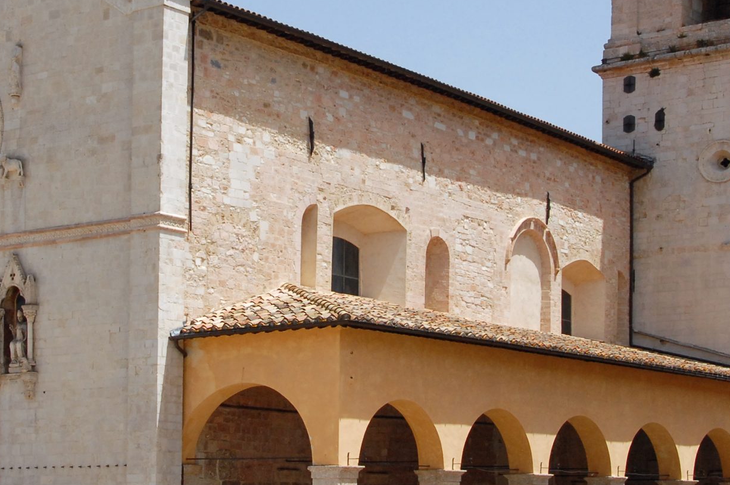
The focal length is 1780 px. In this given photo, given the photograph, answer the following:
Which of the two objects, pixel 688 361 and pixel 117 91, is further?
pixel 688 361

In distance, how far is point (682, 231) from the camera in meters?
38.9

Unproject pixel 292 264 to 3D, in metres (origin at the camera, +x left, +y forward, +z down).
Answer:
(1.18, 29.09, 0.35)

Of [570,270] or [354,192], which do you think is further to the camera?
[570,270]

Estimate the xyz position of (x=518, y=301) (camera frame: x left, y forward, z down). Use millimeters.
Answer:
(-3002, 35072, 1139)

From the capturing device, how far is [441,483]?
27229 millimetres

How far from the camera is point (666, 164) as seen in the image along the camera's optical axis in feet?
129

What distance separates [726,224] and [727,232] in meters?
0.17

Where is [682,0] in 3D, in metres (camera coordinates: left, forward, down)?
(-7.08, 39.88, -5.41)

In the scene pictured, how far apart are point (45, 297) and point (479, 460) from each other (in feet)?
34.3

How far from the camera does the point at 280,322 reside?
25589mm

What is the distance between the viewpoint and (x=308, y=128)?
1167 inches

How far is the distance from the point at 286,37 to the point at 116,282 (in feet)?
16.6

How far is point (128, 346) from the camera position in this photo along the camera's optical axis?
26867 millimetres

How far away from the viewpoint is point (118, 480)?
26751 millimetres

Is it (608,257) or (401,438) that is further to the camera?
(608,257)

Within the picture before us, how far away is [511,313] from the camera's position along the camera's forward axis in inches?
1367

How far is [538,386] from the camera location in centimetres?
2974

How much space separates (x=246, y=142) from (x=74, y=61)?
10.00 feet

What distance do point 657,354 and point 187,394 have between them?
1314 cm

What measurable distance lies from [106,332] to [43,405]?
5.80 feet
